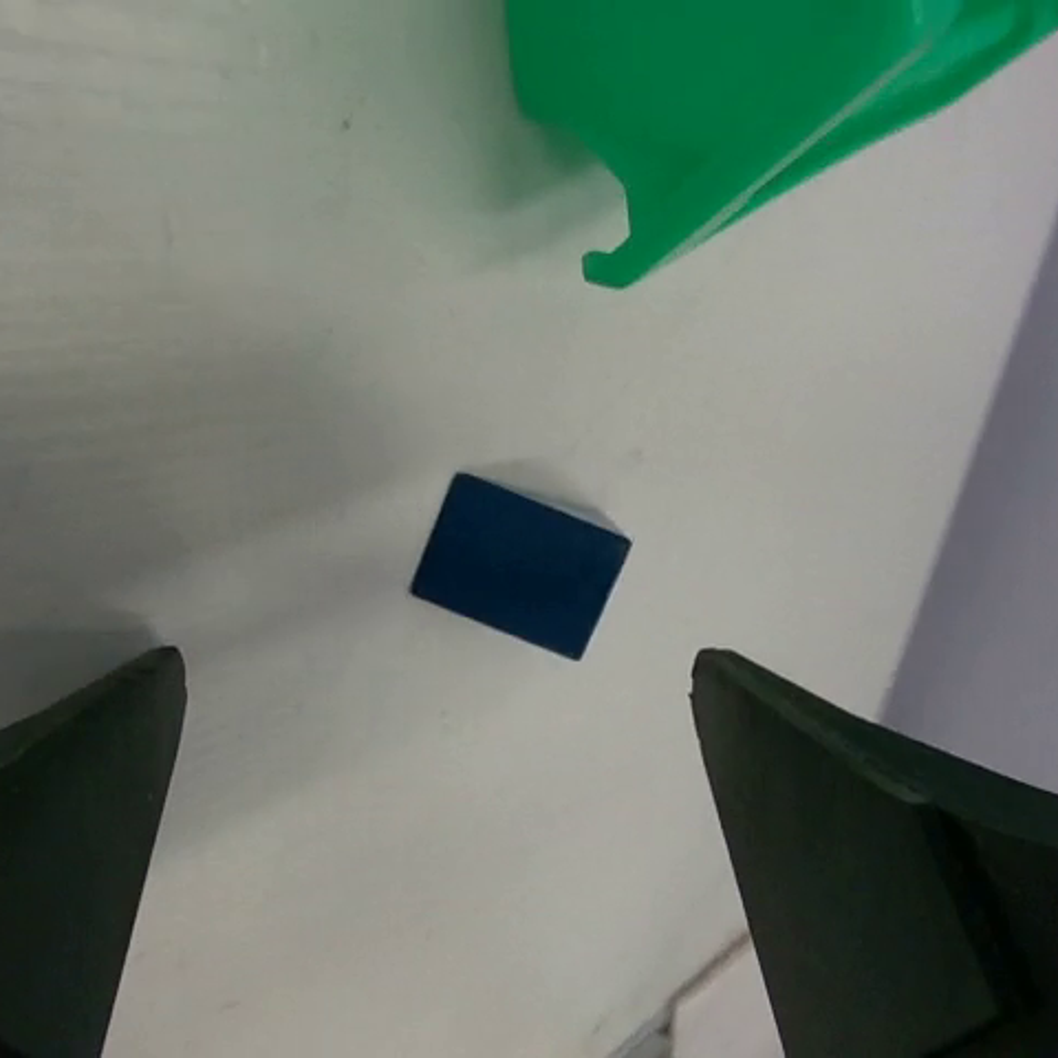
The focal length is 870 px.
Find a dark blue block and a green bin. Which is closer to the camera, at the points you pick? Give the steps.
Dark blue block: at (521, 565), depth ≈ 18.3 cm
Green bin: at (726, 113), depth ≈ 11.5 cm
Depths: 11.5 < 18.3
Answer: green bin
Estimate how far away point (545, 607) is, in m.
0.18
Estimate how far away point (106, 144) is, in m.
0.11
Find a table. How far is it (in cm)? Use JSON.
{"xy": [67, 331], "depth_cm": 11.8}
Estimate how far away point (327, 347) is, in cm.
14.6
